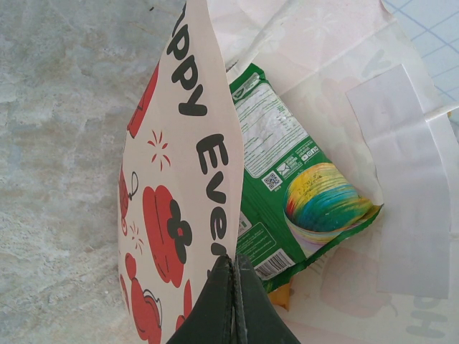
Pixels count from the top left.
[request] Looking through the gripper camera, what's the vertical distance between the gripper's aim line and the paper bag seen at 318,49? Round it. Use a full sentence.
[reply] Relative to where the jaws point in the wrist view, the paper bag seen at 318,49 is 6 cm up.
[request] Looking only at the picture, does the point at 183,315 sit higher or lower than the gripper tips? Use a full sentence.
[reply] The point at 183,315 is lower in the picture.
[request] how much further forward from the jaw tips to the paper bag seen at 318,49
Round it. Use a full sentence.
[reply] The along-axis distance from the fingertips to the paper bag seen at 318,49 works out to 13 cm.
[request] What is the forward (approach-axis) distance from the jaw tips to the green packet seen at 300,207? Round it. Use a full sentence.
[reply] The approach-axis offset between the TCP and the green packet seen at 300,207 is 10 cm.
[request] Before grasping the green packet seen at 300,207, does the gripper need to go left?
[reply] No.
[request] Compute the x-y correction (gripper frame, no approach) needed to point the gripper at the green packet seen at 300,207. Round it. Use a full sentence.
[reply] In the tool frame, pointing the fingers straight at the green packet seen at 300,207 calls for a shift of 5 cm right and 4 cm down.
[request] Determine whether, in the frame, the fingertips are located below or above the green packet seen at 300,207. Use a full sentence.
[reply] In the frame, the fingertips are below the green packet seen at 300,207.
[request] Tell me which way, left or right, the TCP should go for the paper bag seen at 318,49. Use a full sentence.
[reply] Relative to the end effector, the paper bag seen at 318,49 falls on the right.
